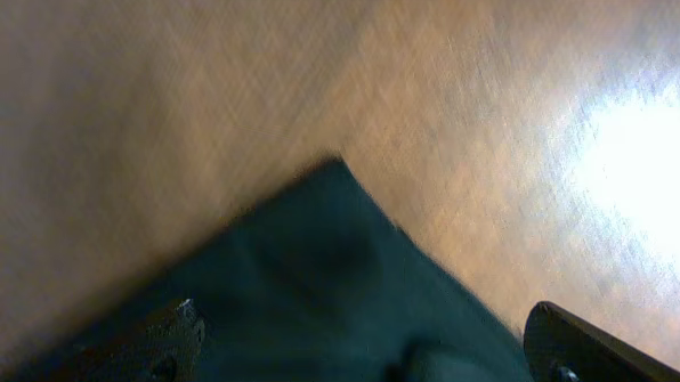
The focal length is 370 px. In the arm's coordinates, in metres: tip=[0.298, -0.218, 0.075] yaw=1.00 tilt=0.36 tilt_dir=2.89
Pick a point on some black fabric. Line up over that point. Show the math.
Black fabric: pixel (315, 287)
Where the gripper would land: (382, 241)
Error right in the picture ≈ -0.033 m
Error up in the picture ≈ -0.024 m
Picture right, in the arm's axes = (cos(yaw), sin(yaw)) = (cos(1.00), sin(1.00)) = (0.540, 0.841)
Picture up, in the arm's axes = (-sin(yaw), cos(yaw)) = (-0.841, 0.540)
Move = error right × picture right + error up × picture up = -0.033 × (0.540, 0.841) + (-0.024) × (-0.841, 0.540) = (0.002, -0.041) m
New position = tip + move = (0.298, -0.218) + (0.002, -0.041) = (0.300, -0.259) m
Length of the move = √(0.002² + (-0.041)²) = 0.041 m
Lined up before moving (within 0.02 m)? 0.041 ≥ 0.02, so no
